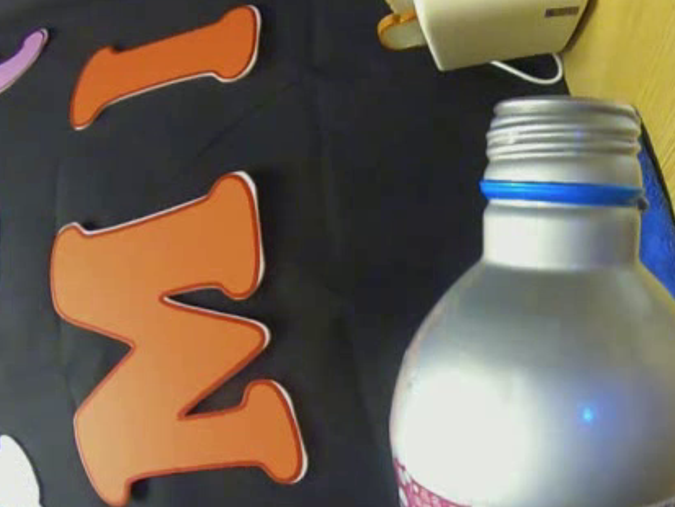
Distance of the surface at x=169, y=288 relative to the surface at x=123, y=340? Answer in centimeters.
About 9.4 centimeters
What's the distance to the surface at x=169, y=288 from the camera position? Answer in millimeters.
About 603 millimeters
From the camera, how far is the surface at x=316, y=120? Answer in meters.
About 0.637 meters
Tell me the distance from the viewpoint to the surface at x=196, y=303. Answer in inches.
About 23.1 inches
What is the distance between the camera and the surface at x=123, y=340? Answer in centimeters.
About 60.1 centimeters
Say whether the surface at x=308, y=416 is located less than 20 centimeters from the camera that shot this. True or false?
False
